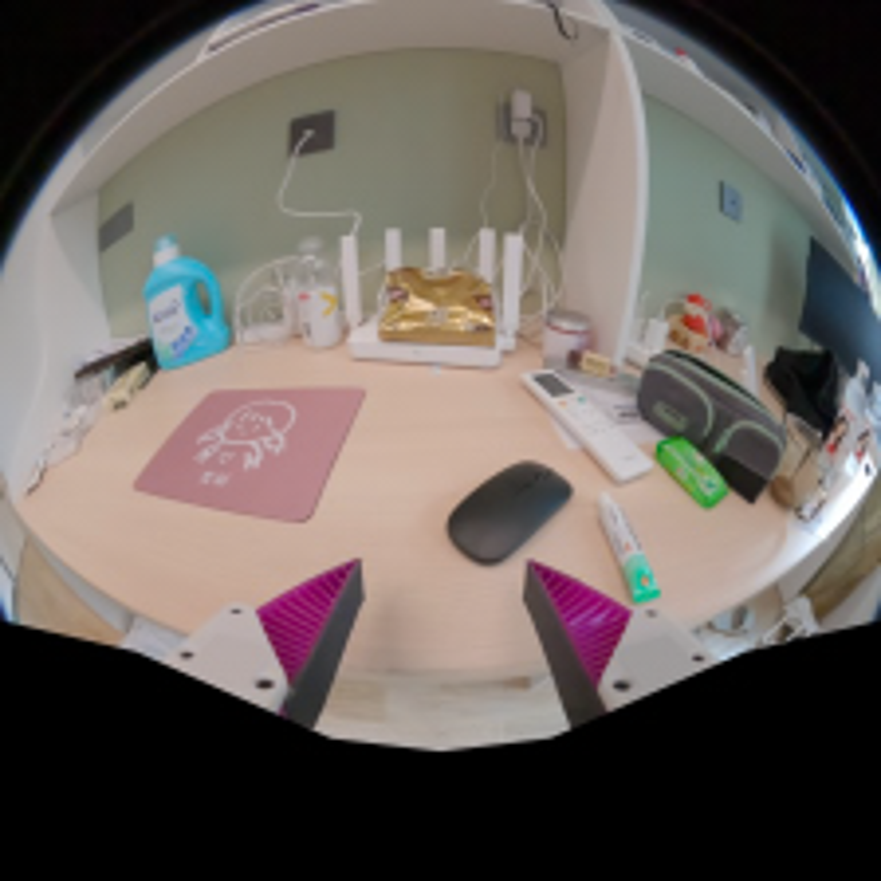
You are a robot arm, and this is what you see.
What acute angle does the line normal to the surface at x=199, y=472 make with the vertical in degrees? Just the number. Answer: 0
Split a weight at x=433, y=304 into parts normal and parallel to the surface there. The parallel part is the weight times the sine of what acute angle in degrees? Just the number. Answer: 58
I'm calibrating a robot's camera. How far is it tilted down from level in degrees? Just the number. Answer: 39
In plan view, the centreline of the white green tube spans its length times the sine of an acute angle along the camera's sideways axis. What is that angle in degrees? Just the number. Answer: 9
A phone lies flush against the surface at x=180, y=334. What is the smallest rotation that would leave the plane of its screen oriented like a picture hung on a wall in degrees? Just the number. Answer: 1
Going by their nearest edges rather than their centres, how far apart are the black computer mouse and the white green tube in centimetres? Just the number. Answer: 2.6
